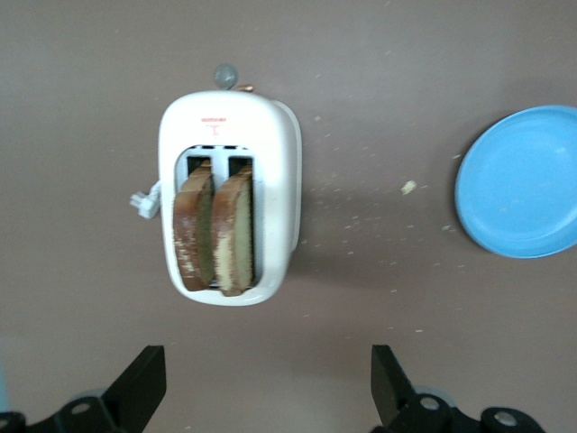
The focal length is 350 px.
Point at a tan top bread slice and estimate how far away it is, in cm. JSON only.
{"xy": [193, 202], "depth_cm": 29.4}
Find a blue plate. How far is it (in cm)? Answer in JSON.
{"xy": [516, 189], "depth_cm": 46.8}
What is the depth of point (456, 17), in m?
0.430
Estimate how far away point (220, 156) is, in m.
0.338
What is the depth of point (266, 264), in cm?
35.8
